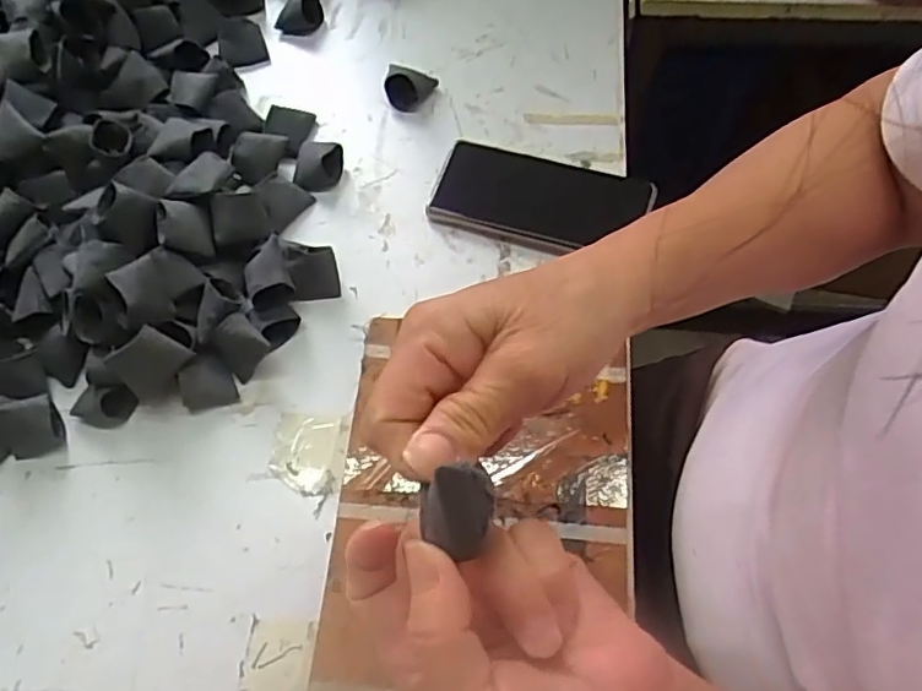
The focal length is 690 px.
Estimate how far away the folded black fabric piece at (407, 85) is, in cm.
56.3
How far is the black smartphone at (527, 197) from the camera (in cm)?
52.5
